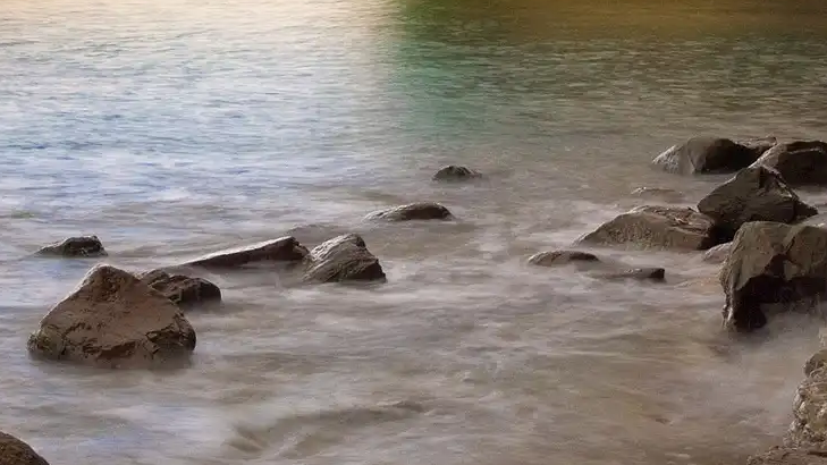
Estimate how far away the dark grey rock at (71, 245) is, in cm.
773.4
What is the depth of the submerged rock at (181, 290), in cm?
648.8
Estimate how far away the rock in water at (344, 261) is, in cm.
702.7
